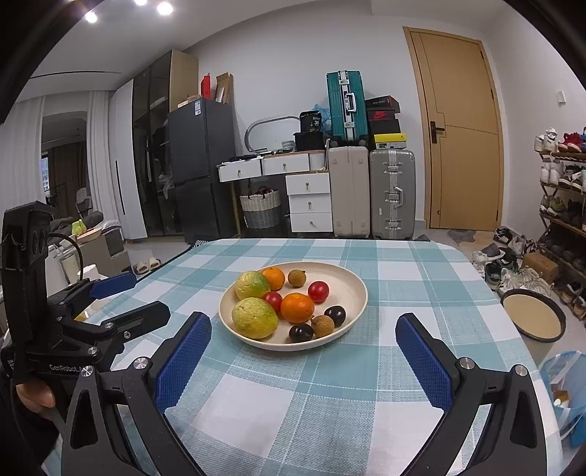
In camera coordinates, the spot at pixel 126,262 has a depth of 1.42m.
From the look of it, the spot at pixel 241,412 is 0.16m from the camera.
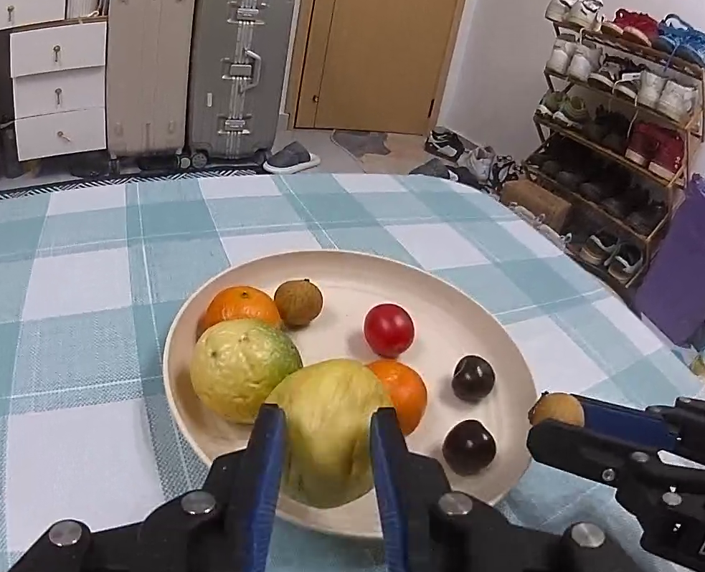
In camera coordinates, the spot at pixel 429,114 has a depth of 2.71m.
From the look of it, the spot at pixel 295,396 is 0.12m from the camera.
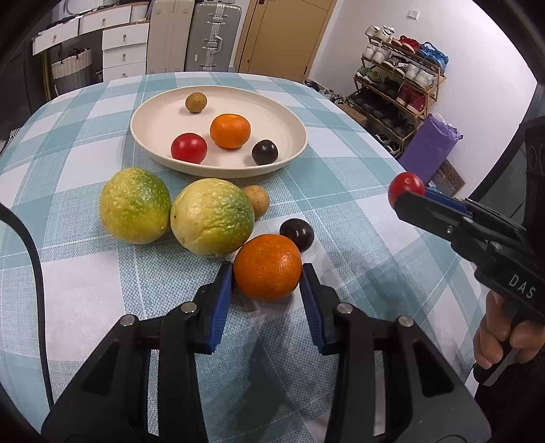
In camera coordinates, the spot at pixel 240,215 has a depth of 0.13m.
From the look of it, the spot at pixel 359,162 is 0.32m from the camera.
